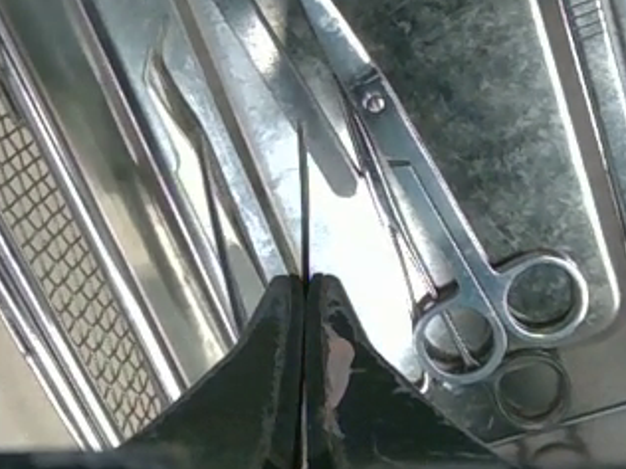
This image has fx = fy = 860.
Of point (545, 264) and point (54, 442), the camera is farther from point (54, 442).
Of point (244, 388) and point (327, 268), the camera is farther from point (327, 268).
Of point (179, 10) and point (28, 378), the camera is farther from point (28, 378).
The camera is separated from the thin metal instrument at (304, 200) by 24.8cm.
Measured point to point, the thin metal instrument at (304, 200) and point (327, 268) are 2.2cm apart.
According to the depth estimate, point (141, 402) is 25.3cm from the camera.
